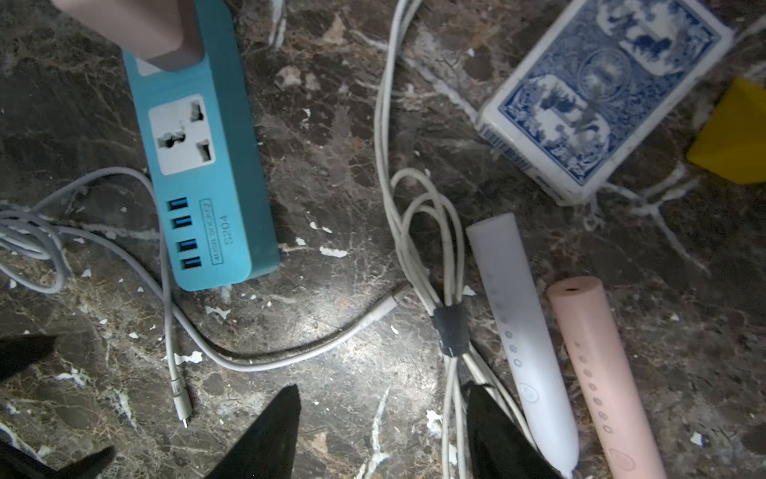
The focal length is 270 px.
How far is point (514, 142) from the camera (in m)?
0.13
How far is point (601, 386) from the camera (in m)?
0.14
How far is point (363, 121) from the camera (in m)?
0.16
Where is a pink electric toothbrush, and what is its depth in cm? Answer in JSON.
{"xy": [593, 373], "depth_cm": 13.8}
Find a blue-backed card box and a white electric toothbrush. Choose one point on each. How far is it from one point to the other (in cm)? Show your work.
Blue-backed card box: pixel (601, 95), depth ≈ 12.6 cm
White electric toothbrush: pixel (514, 315), depth ≈ 13.9 cm
Difference in the image plane ≈ 10.6 cm
Depth difference = 13.9 - 12.6 = 1.3 cm
Total distance = √(difference in the image plane² + depth difference²) = √(10.6² + 1.3²) = 10.7 cm
